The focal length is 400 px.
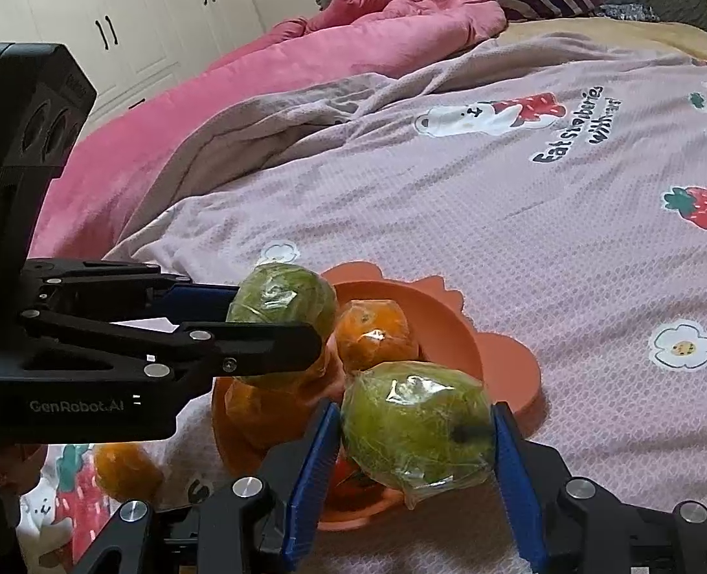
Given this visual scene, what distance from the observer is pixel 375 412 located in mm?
102

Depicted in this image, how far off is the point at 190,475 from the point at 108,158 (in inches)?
18.06

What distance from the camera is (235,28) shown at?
228.7 cm

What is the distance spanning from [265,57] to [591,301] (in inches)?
23.39

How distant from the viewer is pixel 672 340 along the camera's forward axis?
14.1 centimetres

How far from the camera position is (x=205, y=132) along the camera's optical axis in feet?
1.371

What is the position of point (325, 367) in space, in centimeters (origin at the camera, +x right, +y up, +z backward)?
(-1.3, -3.7, -18.3)

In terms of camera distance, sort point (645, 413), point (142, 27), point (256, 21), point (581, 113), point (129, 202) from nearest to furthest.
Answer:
point (645, 413) < point (581, 113) < point (129, 202) < point (142, 27) < point (256, 21)

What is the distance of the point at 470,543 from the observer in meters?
0.120

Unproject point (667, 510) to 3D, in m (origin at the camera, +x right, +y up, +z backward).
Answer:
(0.115, -0.084, -0.096)

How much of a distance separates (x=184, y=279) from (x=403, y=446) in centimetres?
12.8

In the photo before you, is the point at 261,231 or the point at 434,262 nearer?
the point at 434,262

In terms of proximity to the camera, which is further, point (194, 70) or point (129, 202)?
point (194, 70)

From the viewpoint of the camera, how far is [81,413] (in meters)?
0.077

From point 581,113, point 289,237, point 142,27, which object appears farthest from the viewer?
point 142,27

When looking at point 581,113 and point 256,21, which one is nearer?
point 581,113

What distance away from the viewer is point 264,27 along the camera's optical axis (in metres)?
2.423

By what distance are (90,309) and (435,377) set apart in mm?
145

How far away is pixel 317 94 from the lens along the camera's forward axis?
50.6 centimetres

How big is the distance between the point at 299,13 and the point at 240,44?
470mm

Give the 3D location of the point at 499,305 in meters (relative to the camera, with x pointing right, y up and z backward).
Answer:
(0.077, -0.010, -0.200)

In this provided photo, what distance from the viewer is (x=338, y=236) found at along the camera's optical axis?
294mm

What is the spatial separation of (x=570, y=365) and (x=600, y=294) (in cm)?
4.8
